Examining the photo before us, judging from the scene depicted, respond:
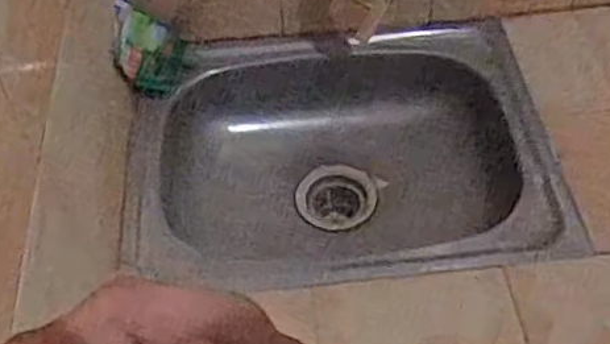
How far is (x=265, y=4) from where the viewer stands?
97.0 centimetres

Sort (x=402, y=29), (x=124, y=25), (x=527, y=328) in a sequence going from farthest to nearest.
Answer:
(x=402, y=29) → (x=124, y=25) → (x=527, y=328)

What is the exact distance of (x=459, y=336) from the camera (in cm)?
70.9

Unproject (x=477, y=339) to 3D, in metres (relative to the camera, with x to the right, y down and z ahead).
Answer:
(0.166, 0.161, 0.705)

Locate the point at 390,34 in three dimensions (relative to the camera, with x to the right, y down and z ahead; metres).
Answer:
(0.115, -0.184, 0.995)

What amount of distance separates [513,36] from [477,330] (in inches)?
18.16

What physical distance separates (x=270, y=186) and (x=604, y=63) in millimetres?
456

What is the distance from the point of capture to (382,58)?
98.6 cm

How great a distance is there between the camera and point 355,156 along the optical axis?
3.283 feet

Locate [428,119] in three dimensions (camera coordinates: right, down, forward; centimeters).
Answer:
(16.5, -7.0, 98.3)

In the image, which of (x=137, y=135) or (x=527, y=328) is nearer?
(x=527, y=328)

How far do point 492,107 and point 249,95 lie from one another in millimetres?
322

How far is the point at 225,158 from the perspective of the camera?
988 millimetres

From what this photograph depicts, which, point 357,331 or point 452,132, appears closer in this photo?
point 357,331

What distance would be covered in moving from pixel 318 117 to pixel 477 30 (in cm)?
24.4

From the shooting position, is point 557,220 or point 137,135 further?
point 137,135

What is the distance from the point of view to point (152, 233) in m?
0.784

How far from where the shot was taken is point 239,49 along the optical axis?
99.8 centimetres

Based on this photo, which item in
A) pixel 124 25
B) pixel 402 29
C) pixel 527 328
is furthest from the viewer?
pixel 402 29

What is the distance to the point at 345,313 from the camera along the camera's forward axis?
731 mm

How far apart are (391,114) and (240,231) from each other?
0.257 meters

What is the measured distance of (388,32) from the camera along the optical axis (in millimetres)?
996

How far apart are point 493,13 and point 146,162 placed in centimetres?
49.8
